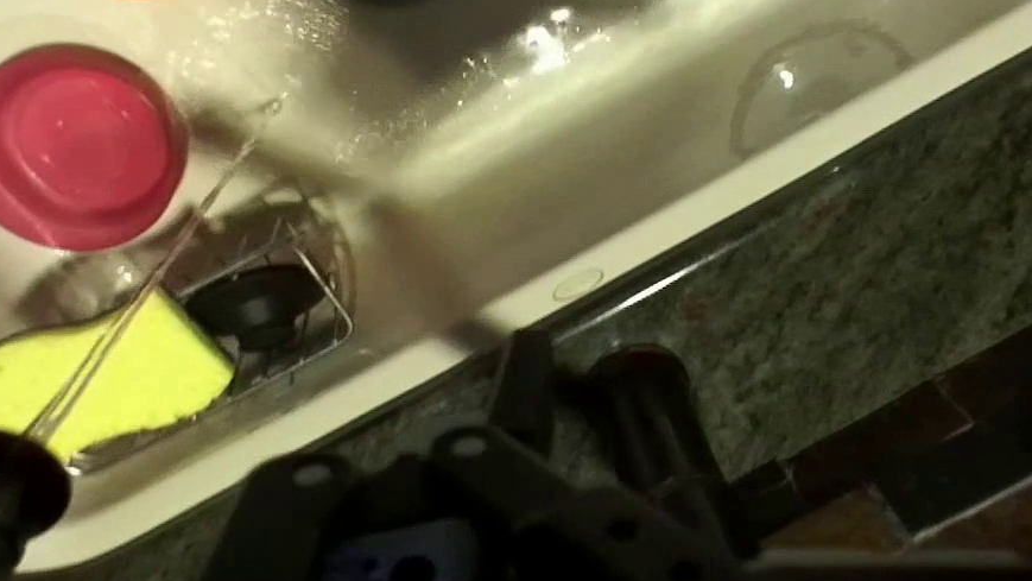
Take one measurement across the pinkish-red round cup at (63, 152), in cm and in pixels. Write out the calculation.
Physical size: about 12.7 cm
Edges: (20, 237), (115, 55)
Size in pixels = sqrt((115 - 20)^2 + (237 - 55)^2) = 205 px
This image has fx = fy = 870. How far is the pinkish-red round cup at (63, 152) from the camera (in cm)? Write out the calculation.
Depth = focal length * physical size / size in pixels = 870 * 12.7 / 205 = 53.9 cm
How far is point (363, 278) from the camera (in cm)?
57.2
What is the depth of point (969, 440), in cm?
45.3
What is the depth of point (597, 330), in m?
0.45
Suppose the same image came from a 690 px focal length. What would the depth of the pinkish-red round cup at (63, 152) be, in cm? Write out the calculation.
Depth = focal length * physical size / size in pixels = 690 * 12.7 / 205 = 42.7 cm
